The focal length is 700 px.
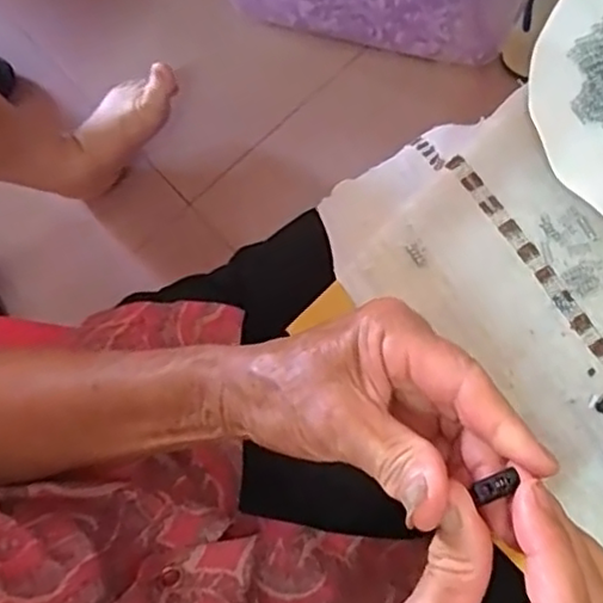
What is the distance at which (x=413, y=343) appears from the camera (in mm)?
279

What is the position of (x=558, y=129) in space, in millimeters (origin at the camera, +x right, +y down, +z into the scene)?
(150, -100, 381)

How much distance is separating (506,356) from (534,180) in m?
0.107

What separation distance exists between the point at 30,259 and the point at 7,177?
287mm

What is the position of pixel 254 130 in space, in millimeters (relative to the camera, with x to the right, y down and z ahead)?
(-58, -238, 978)

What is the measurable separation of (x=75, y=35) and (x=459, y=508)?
0.960m

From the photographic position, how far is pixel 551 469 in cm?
25.8

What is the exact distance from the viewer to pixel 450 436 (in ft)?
0.990

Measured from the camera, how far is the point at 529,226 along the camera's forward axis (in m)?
0.394

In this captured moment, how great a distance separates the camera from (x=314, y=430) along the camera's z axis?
281mm

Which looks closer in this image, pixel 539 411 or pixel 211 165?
pixel 539 411

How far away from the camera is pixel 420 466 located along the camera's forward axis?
0.855 feet

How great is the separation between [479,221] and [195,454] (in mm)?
231

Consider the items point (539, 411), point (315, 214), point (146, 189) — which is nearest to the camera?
point (539, 411)

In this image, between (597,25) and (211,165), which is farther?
(211,165)

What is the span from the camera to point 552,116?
0.382m

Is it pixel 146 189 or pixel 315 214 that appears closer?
pixel 315 214

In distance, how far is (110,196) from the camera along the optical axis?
0.968 metres

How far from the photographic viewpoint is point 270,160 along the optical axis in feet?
3.228

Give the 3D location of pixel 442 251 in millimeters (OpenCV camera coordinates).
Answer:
(84, -30, 398)

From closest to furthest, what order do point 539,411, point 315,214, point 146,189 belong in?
1. point 539,411
2. point 315,214
3. point 146,189

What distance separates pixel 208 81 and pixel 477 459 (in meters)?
0.841

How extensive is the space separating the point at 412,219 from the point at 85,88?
2.507 ft
